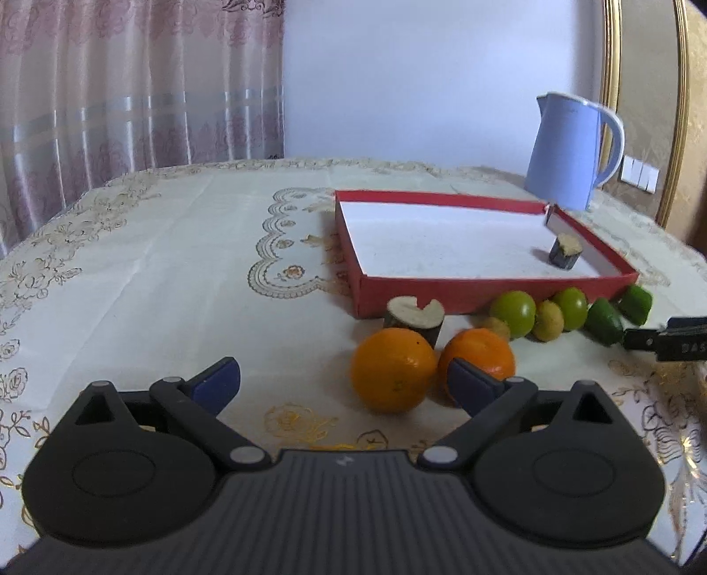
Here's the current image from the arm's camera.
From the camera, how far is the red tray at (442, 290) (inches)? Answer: 8.6 inches
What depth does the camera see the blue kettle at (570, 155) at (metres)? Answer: 0.495 metres
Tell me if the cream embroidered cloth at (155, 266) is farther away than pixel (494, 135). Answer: Nope
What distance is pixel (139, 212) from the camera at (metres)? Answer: 0.389 metres
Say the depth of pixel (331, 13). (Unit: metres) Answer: 0.958 metres
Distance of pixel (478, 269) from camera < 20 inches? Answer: Yep
